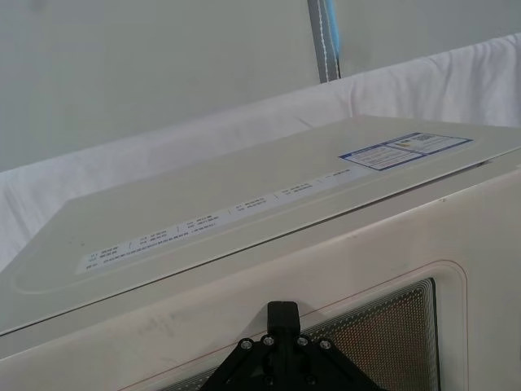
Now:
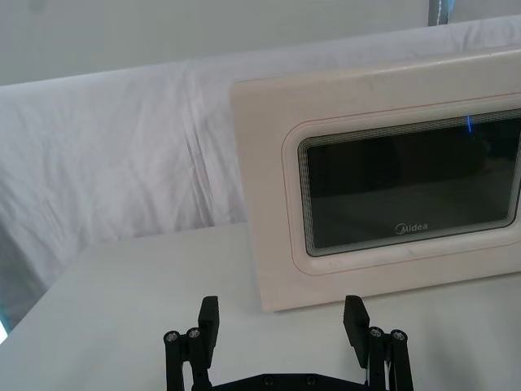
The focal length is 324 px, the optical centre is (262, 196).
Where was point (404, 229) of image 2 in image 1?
out of view
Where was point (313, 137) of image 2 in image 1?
out of view
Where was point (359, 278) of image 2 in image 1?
out of view
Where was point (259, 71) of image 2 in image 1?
[110, 168]
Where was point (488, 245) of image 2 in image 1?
out of view
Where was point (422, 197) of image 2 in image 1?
out of view
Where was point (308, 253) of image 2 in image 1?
out of view
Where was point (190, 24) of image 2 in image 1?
[32, 96]
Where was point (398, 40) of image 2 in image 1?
[279, 106]
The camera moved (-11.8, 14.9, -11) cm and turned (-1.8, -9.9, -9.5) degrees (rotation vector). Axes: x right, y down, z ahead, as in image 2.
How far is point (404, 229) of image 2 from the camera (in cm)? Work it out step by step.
In image 1: out of view, so can't triangulate
Depth by eye ≈ 33.8 cm
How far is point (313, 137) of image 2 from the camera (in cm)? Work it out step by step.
In image 1: out of view, so can't triangulate
Depth by eye ≈ 28.7 cm
